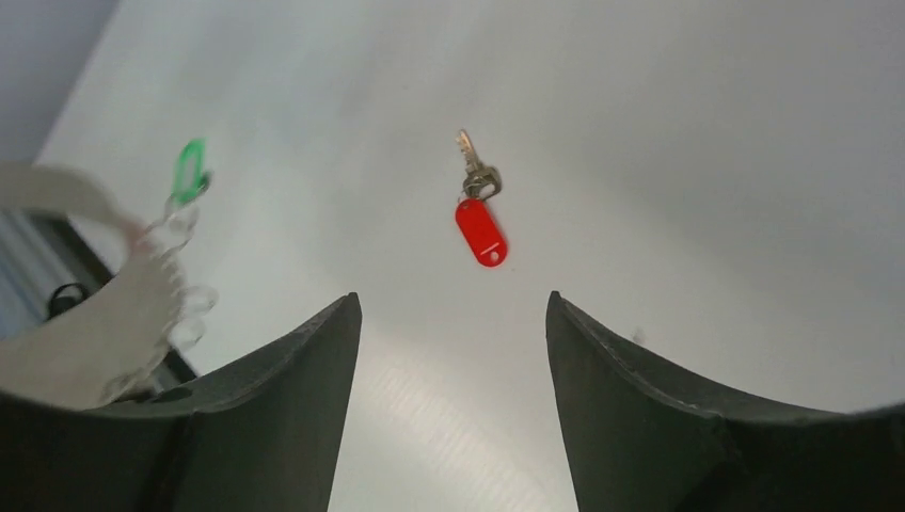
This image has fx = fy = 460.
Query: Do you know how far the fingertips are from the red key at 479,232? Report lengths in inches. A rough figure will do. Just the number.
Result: 6
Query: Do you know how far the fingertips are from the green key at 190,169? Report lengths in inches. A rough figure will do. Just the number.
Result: 14
